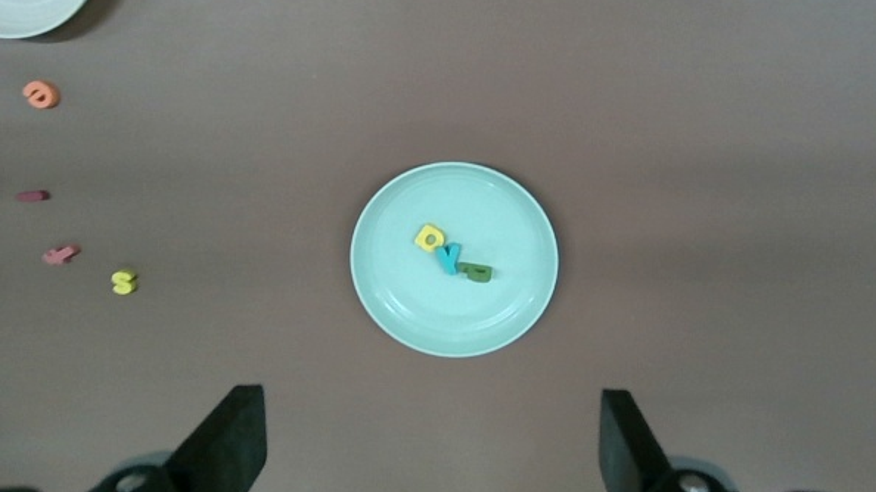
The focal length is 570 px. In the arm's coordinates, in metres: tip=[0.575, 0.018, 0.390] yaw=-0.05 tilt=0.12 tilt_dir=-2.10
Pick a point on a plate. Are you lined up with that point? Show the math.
Plate: pixel (437, 313)
Spot straight below the gripper: (481, 170)
Gap right in the image: about -0.048 m
Gap up in the image: about -0.151 m
Image right, in the arm's axes = (cos(yaw), sin(yaw)) = (cos(-0.05), sin(-0.05)) = (0.999, -0.050)
Image up, in the arm's axes = (-sin(yaw), cos(yaw)) = (0.050, 0.999)
Move = gap right * image right + gap up * image up = -0.048 * (0.999, -0.050) + (-0.151) * (0.050, 0.999) = (-0.056, -0.148) m
Goal = tip + move = (0.575, 0.018) + (-0.056, -0.148) = (0.519, -0.130) m
Length of the move = sqrt((-0.056)^2 + (-0.148)^2) = 0.158 m
Lined up (within 0.02 m)? 0.158 >= 0.02, so no
